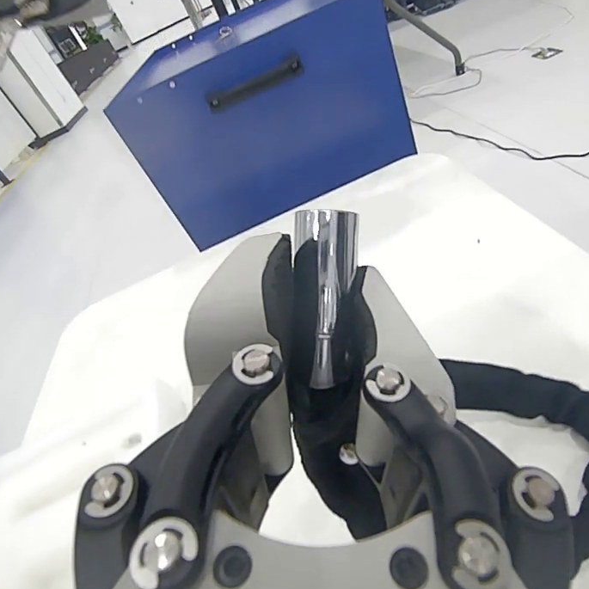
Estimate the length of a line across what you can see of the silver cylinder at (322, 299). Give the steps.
Actual size ~ 5.0 cm
Edges: (320, 389), (326, 210)
Apparent size = sqrt((326 - 320)**2 + (389 - 210)**2) = 179 px
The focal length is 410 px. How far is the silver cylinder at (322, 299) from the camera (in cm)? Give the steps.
Distance from the camera = focal length * actual size / apparent size = 410 * 5.0 / 179 = 11.5 cm
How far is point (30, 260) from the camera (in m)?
2.569
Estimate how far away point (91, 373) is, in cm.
48.7
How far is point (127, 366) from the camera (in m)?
0.472
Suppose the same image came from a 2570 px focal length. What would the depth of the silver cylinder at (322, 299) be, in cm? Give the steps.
Distance from the camera = focal length * actual size / apparent size = 2570 * 5.0 / 179 = 71.8 cm
